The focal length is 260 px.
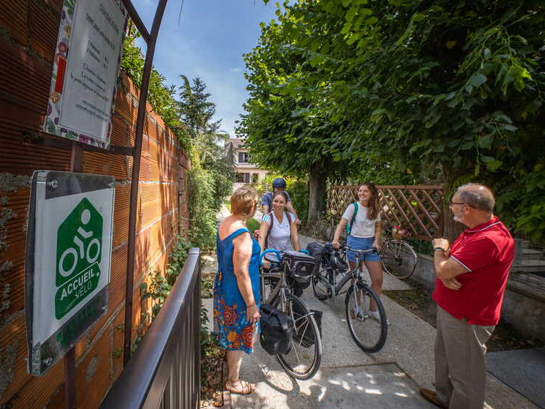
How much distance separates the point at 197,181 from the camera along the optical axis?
6.50 meters

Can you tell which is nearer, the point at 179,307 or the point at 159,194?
the point at 179,307

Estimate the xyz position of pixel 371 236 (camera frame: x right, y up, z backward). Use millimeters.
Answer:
(1424, -463, -3716)

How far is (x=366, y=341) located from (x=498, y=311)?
1665 millimetres

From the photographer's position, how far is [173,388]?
3.01 ft

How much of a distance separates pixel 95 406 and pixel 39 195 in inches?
51.9

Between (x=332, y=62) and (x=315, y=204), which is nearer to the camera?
(x=332, y=62)

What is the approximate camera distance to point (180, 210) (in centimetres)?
477

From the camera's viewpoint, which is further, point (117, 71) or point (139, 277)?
point (139, 277)

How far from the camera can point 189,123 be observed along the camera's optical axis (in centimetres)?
2468

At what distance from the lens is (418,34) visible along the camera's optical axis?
3008 mm

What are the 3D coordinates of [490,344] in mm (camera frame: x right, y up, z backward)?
(2895, -1867, -3426)

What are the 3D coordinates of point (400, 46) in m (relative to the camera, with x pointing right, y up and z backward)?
(1.45, 1.79, -2.96)

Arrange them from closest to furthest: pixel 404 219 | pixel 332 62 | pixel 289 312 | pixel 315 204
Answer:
pixel 289 312, pixel 332 62, pixel 404 219, pixel 315 204

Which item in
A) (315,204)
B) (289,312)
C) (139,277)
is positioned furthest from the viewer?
(315,204)

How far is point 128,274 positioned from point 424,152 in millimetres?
3297

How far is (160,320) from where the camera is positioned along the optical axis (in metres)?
0.84

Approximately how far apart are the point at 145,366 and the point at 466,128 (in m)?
3.44

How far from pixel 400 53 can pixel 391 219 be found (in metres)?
4.76

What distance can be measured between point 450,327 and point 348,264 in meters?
1.86

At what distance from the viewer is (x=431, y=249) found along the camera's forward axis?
5870 millimetres

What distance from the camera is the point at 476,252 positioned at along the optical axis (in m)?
1.84

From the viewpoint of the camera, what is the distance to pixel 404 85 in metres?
3.30
